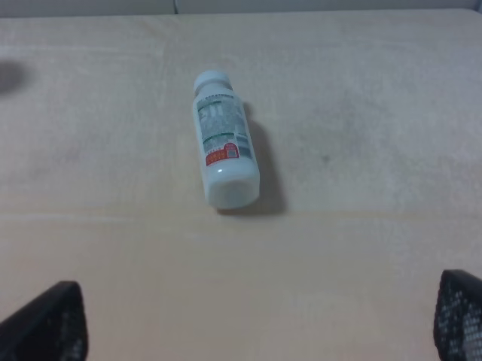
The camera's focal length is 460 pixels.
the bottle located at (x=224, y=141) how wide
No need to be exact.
Best guess: 5 cm.
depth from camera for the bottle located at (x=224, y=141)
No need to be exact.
The depth is 42 cm.
